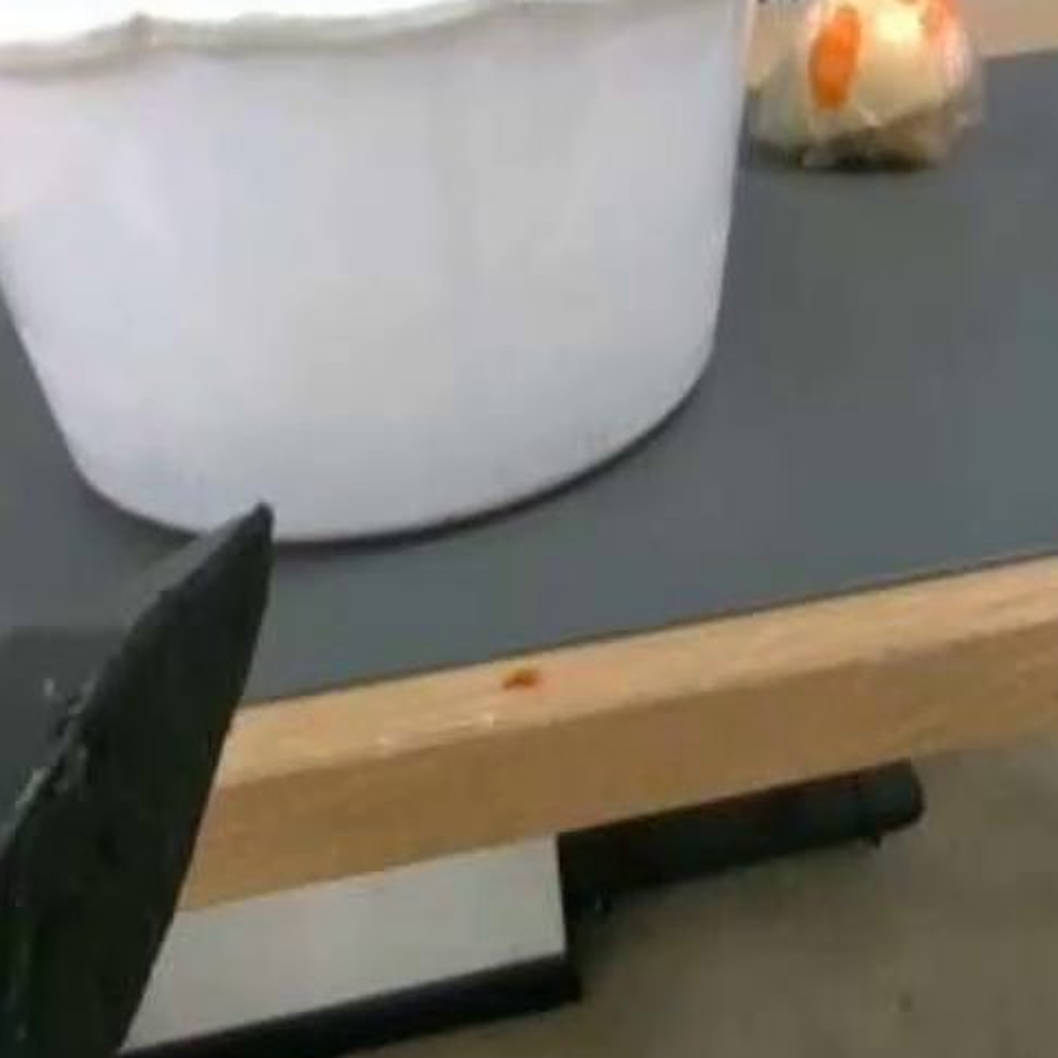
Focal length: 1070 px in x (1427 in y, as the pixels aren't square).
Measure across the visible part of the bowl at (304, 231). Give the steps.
Real size ≈ 18.5 cm
Edges: (3, 300), (739, 132)
Apparent size = √((739 - 3)² + (300 - 132)²) = 755 px
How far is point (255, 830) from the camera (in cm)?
21.7
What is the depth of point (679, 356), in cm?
28.8
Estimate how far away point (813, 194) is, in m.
0.429
